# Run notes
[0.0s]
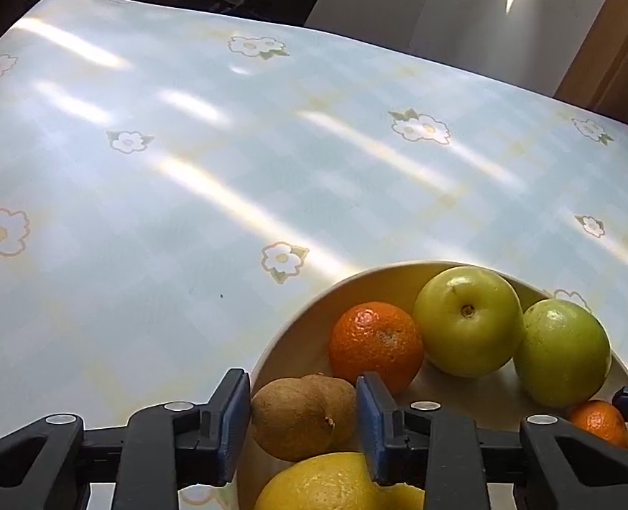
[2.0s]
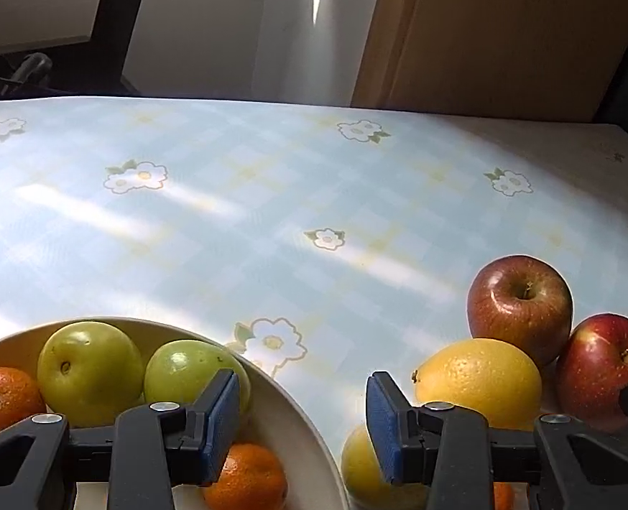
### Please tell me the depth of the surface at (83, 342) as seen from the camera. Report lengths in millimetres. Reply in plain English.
Somewhere near 201 millimeters.

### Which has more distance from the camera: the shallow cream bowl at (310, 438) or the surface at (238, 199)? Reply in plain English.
The surface at (238, 199) lies farther out.

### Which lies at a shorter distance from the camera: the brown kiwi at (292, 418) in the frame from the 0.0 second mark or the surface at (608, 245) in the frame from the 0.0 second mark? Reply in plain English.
That would be the brown kiwi at (292, 418) in the frame from the 0.0 second mark.

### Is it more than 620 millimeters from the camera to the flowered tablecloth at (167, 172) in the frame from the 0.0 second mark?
No

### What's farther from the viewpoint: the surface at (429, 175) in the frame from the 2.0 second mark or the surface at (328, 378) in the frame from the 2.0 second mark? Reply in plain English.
Looks like the surface at (429, 175) in the frame from the 2.0 second mark.

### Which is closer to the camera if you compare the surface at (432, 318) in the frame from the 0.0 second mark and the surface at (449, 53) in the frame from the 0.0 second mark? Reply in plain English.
It looks like the surface at (432, 318) in the frame from the 0.0 second mark is nearer.

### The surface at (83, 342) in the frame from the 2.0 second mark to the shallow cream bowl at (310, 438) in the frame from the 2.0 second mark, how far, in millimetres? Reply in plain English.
My estimate is 102 millimeters.

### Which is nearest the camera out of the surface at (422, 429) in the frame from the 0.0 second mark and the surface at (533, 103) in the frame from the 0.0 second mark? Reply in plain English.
The surface at (422, 429) in the frame from the 0.0 second mark, it seems.

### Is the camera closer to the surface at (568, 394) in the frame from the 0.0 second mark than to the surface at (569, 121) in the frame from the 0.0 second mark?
Yes

